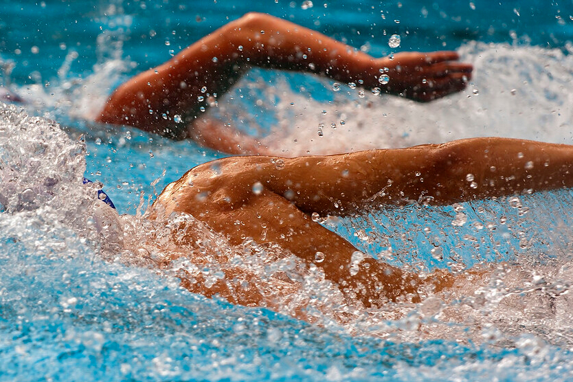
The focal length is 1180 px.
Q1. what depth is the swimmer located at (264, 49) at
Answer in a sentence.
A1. The range from the camera to the swimmer located at (264, 49) is 194 centimeters.

